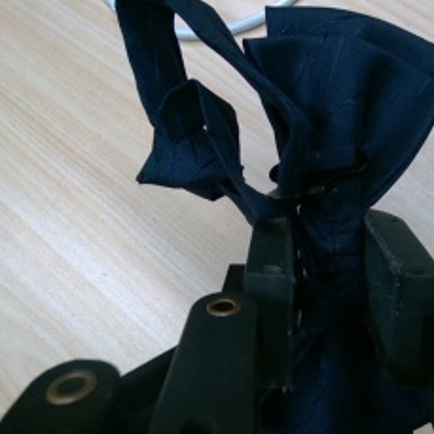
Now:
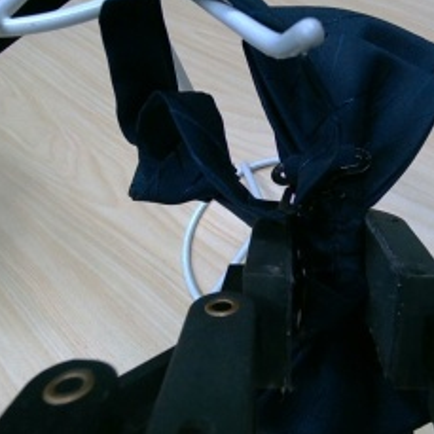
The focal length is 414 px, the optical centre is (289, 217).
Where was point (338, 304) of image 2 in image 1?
moved
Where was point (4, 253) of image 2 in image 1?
out of view
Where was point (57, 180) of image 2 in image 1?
out of view
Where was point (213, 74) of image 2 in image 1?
out of view
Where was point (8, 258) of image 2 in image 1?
out of view
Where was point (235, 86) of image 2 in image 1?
out of view
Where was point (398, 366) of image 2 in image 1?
on the gripper
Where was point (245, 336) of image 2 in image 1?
on the gripper
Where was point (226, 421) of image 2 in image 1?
on the gripper
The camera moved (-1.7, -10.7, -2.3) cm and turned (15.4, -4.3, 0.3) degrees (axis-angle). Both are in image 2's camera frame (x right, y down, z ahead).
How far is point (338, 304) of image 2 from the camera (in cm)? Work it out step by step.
Match in image 1: it moved, so can't triangulate
Depth by eye ≈ 9.4 cm
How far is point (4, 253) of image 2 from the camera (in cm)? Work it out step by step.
Match in image 1: out of view, so can't triangulate
Depth by eye ≈ 33.1 cm
